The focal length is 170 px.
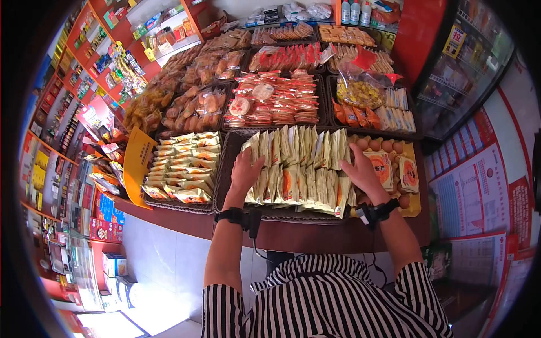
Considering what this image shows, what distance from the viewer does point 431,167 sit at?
3.959 ft

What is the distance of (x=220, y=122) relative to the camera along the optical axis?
0.619 m

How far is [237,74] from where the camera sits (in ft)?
2.392

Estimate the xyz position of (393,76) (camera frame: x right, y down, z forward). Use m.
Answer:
(0.449, -0.393, 0.516)

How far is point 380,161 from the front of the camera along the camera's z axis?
0.474 metres

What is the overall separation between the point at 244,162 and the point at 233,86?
0.467 m

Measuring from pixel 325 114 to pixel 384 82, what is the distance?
31.7cm

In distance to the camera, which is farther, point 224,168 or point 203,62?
point 203,62

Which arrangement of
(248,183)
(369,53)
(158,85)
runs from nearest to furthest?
(248,183), (369,53), (158,85)

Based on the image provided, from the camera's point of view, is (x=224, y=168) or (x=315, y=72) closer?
(x=224, y=168)

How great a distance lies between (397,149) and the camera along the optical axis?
1.787 feet

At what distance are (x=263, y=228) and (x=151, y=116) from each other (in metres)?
0.752

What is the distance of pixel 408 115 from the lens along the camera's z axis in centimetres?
55.6

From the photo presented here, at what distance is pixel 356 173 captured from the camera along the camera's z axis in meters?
0.367

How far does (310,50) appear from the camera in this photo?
2.369ft

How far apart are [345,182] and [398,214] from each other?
0.167 m

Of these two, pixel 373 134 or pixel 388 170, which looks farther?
pixel 373 134

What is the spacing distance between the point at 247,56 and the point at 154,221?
3.177 ft

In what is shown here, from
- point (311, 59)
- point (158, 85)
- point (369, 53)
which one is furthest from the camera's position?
point (158, 85)

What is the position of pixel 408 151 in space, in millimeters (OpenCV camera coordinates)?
(484, -82, 539)

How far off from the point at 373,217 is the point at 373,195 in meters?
0.055

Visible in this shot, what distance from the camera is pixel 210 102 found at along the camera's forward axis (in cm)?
60.6

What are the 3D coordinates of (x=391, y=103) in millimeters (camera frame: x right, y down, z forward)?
(459, -291, 583)
